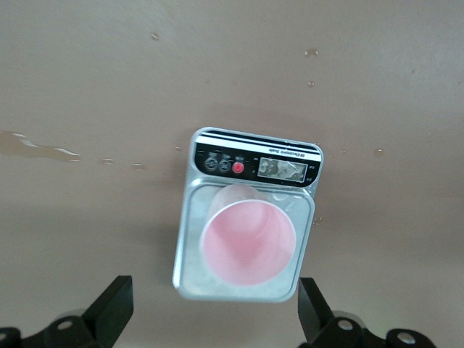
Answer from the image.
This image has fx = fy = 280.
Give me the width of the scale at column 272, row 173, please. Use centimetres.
Roughly 14.5 cm

